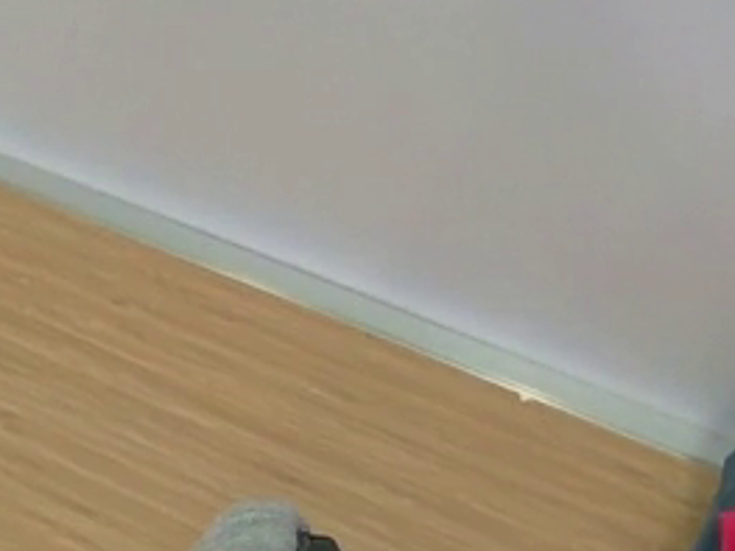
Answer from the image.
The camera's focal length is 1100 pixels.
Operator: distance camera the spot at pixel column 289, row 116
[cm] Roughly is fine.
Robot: 66 centimetres
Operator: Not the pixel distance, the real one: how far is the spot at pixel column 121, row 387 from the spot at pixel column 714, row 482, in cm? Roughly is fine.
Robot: 36 centimetres
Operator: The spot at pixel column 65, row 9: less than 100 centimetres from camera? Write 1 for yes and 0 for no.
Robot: 1
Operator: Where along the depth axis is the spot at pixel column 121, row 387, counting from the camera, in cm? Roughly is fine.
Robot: 67 centimetres
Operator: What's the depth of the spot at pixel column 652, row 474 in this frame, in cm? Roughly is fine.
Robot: 65 centimetres
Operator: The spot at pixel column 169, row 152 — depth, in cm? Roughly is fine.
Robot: 73 centimetres
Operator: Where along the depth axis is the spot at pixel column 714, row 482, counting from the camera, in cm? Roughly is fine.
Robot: 64 centimetres
